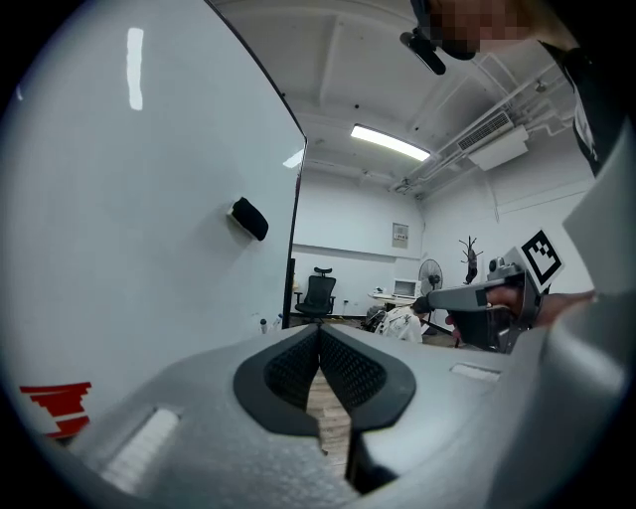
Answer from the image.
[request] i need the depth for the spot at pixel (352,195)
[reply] Estimated at 3.24 metres.
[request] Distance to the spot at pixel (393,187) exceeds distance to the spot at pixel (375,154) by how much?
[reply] 0.58 metres more distance.
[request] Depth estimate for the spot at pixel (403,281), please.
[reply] The depth is 2.22 metres.
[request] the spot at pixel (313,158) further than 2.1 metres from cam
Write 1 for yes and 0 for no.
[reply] 1
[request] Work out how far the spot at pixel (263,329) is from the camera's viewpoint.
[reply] That's 0.46 metres.
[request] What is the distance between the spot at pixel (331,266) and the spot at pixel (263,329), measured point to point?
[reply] Best guess: 2.69 metres.
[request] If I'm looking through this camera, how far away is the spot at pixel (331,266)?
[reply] It's about 3.11 metres away.
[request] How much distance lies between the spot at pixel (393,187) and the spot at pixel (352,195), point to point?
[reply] About 1.06 metres.
